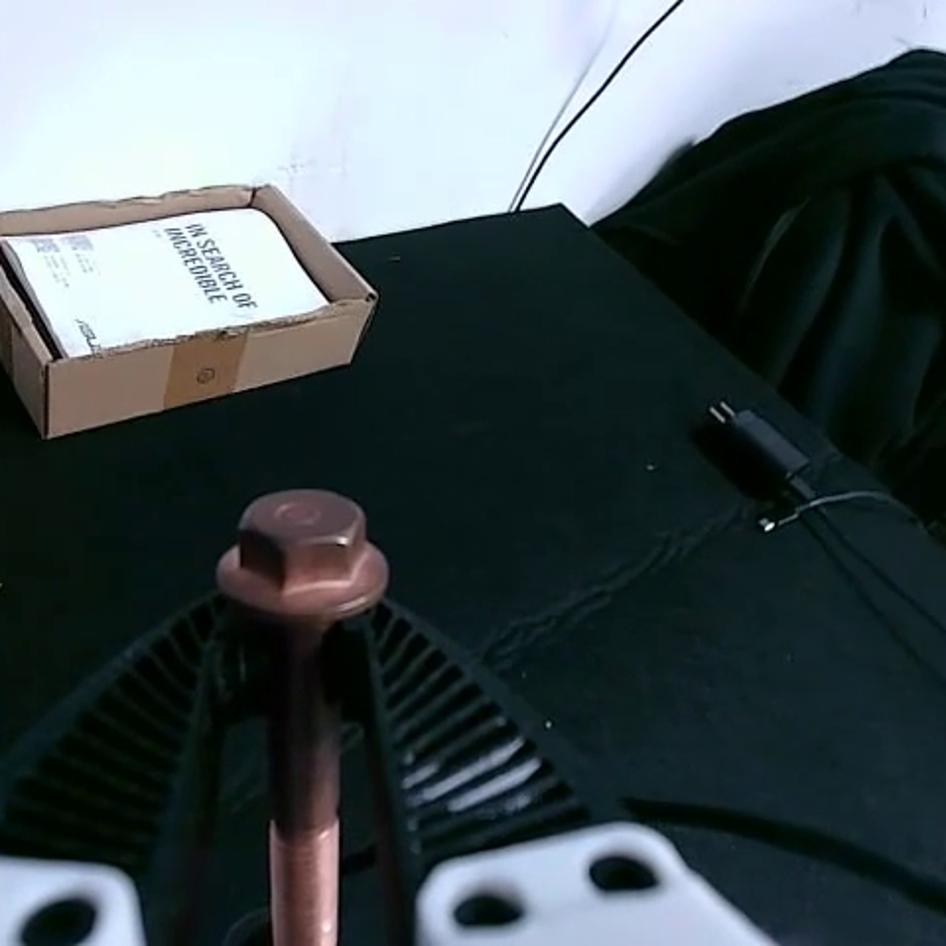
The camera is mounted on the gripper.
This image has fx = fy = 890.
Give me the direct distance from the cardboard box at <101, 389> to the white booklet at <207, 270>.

My estimate is 8.7cm.

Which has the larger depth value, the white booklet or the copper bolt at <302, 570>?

The white booklet.

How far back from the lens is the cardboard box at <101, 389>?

Maybe 38.7cm.

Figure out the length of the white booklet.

Around 13.5cm long.

